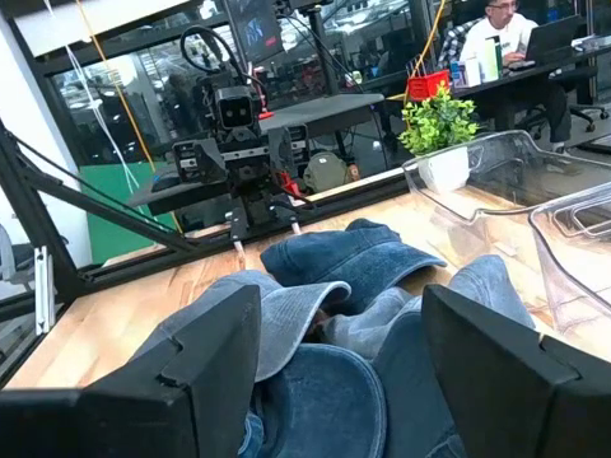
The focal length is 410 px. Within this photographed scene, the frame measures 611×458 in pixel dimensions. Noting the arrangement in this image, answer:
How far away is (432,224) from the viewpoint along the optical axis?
0.603 metres

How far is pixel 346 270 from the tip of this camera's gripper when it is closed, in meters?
0.352

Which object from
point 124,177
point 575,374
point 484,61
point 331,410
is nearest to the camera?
point 575,374

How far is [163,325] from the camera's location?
1.295 feet

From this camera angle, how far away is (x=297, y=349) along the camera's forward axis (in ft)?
1.067

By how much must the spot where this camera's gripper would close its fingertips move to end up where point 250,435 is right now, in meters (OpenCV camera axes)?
(-0.048, 0.118, 0.163)

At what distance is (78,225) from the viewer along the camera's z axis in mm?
3275

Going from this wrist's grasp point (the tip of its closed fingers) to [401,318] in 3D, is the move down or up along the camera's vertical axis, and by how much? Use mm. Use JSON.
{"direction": "down", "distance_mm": 44}

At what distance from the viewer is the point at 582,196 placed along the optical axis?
1.029 ft

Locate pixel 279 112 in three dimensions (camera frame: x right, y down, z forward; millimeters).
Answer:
(-92, -414, 1476)

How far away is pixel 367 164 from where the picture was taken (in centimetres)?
396.6

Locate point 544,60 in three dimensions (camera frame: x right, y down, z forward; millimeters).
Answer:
(1498, -1059, 2563)

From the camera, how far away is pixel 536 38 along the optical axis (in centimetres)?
252.3

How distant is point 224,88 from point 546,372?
0.568 m

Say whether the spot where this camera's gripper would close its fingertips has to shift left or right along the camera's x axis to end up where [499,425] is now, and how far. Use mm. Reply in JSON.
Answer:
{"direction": "right", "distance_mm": 23}

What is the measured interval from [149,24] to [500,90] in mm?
2755

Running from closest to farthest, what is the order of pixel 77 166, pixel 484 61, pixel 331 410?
pixel 331 410 → pixel 484 61 → pixel 77 166

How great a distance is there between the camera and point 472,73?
235.0 centimetres

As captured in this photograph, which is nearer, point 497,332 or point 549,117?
point 497,332

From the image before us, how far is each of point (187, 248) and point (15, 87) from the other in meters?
3.267

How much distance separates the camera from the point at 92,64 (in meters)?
3.367

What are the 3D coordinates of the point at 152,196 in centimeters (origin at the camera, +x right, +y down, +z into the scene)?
(-41.9, -8.8, 113.2)

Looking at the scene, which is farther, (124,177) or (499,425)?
(124,177)

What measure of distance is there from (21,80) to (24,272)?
5.162 ft

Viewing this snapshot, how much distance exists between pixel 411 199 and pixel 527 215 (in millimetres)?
417

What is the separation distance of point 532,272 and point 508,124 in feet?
9.587

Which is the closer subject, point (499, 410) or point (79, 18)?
point (499, 410)
